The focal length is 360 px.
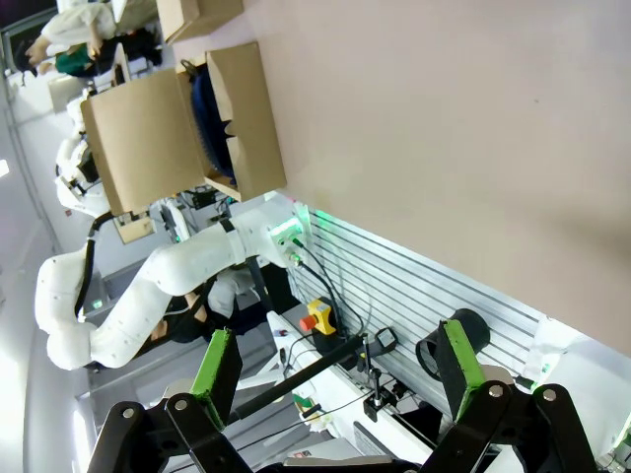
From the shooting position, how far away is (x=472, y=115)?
0.862 feet

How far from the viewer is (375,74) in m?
0.331

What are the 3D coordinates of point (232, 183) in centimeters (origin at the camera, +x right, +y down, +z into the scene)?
(-15.2, -10.9, 63.3)

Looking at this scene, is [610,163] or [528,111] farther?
[528,111]

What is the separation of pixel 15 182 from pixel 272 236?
5.625 m

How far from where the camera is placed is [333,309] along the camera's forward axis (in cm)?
95.8

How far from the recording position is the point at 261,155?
0.563 m

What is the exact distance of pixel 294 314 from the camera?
3.875ft

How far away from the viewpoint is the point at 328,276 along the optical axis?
0.927m

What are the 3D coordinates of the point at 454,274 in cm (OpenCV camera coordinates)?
(22.3, 5.0, 55.0)

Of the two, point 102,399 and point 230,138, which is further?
point 102,399

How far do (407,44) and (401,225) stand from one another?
197 mm

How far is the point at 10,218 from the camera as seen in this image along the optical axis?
11.783 ft

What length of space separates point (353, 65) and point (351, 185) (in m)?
0.153

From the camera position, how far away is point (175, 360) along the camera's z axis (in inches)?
165.40

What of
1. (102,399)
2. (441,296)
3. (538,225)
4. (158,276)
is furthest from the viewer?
(102,399)

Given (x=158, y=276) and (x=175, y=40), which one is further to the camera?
(x=158, y=276)

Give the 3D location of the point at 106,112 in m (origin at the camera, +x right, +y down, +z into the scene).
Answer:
(-0.381, -0.239, 0.548)

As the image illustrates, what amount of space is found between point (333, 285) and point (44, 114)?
6496 mm

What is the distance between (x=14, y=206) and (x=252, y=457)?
4.638 m

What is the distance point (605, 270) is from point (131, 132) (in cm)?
71.3

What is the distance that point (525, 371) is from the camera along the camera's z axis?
0.454 metres

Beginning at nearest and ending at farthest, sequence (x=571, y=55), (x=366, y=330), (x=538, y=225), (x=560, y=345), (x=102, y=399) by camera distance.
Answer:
1. (x=571, y=55)
2. (x=538, y=225)
3. (x=560, y=345)
4. (x=366, y=330)
5. (x=102, y=399)
